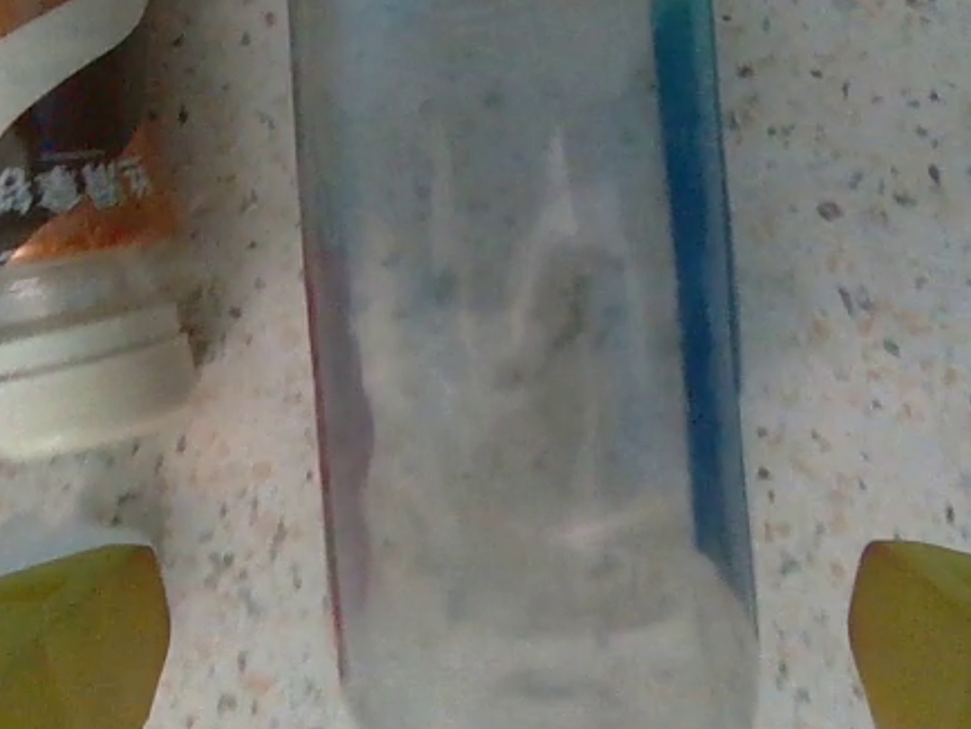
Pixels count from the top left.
Which way, and how far, should the hand shift sideways to be centered on the blue-capped bottle at pixel <524, 280> (cm)? Answer in JSON. Positive means right.
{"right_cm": 0.2}
What's the range from the camera to the blue-capped bottle at pixel <524, 280> (cm)? Answer in JSON.
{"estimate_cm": 10.0}
